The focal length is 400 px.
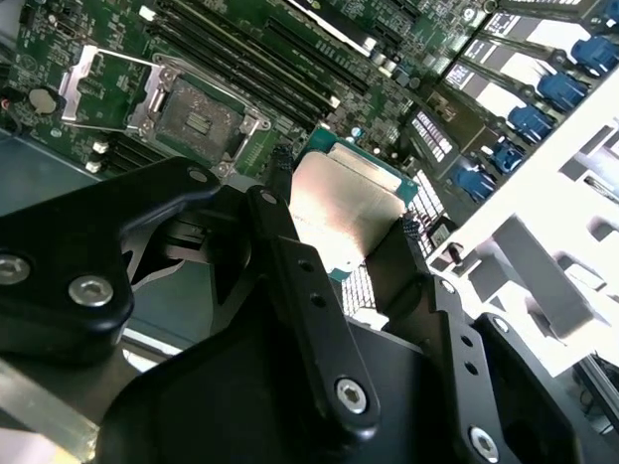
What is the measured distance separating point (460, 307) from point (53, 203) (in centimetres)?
10.3

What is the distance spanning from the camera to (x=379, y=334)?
0.09 m

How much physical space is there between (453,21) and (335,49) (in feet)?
0.29

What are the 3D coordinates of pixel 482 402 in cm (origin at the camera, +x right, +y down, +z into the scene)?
(3.4, 3.3, 7.6)

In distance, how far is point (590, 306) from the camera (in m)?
0.28

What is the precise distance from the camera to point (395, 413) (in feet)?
0.23

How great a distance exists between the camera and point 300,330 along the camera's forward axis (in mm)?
69

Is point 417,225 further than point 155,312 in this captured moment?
No

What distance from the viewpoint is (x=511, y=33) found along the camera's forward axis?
29.0cm

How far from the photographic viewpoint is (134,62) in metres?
0.30

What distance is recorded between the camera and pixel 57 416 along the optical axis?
0.06 meters

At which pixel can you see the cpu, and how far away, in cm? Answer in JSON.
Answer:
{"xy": [342, 203], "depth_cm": 14.2}

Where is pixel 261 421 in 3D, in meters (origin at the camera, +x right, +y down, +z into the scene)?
(-0.007, 0.029, 0.060)

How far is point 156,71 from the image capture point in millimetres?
292

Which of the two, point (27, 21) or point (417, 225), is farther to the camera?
point (27, 21)

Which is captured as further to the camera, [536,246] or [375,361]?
[536,246]

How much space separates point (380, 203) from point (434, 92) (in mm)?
167

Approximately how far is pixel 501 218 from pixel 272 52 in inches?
8.02
